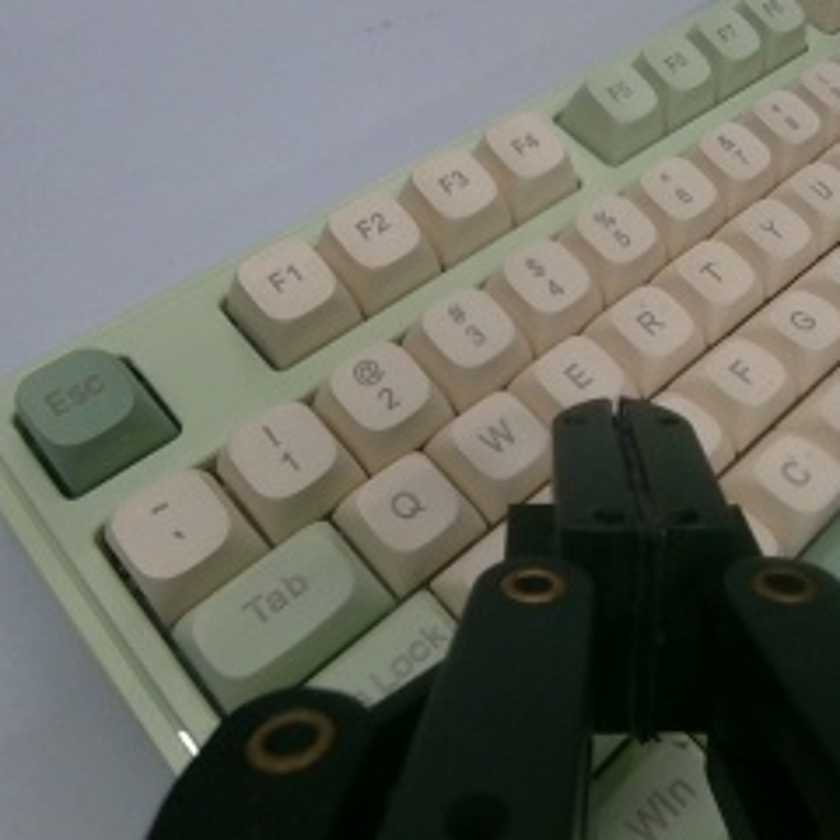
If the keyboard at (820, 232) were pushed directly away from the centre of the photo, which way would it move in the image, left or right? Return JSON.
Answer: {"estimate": "right"}
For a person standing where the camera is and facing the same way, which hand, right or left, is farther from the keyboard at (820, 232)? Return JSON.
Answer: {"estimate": "left"}
